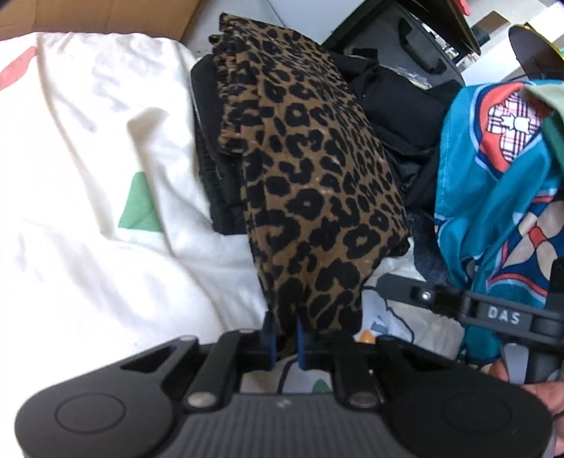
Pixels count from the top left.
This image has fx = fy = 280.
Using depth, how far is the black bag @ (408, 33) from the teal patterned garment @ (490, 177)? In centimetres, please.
about 46 centimetres
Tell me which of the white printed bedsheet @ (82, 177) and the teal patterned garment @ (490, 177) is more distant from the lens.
the teal patterned garment
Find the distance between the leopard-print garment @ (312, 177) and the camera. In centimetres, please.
about 18 centimetres
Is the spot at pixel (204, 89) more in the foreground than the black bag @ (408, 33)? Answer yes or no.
yes
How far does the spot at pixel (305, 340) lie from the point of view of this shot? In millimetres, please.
about 100 millimetres
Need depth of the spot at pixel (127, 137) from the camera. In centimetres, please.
about 16 centimetres
